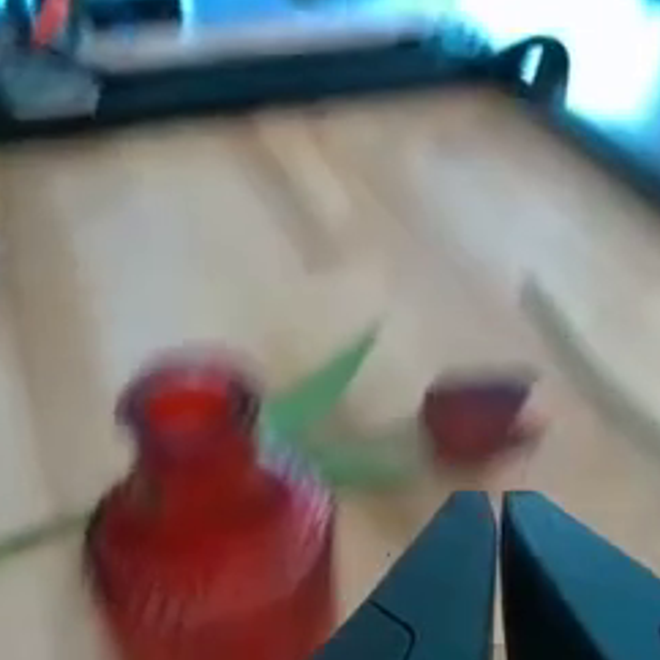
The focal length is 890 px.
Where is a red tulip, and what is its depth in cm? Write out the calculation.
Location: (473, 405)
Edges: (421, 422), (521, 417)
Span in the image = √((521 − 421)² + (422 − 417)²) = 100 px
Actual span ≈ 3.8 cm
Distance = focal length × actual span / span in the image = 890 × 3.8 / 100 = 33.8 cm
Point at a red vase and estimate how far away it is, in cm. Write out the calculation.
Location: (211, 519)
Edges: (88, 537), (330, 531)
Span in the image = √((330 − 88)² + (537 − 531)²) = 242 px
Actual span ≈ 5.5 cm
Distance = focal length × actual span / span in the image = 890 × 5.5 / 242 = 20.2 cm
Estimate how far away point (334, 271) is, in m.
0.457
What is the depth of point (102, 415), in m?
0.364
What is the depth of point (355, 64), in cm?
64.6
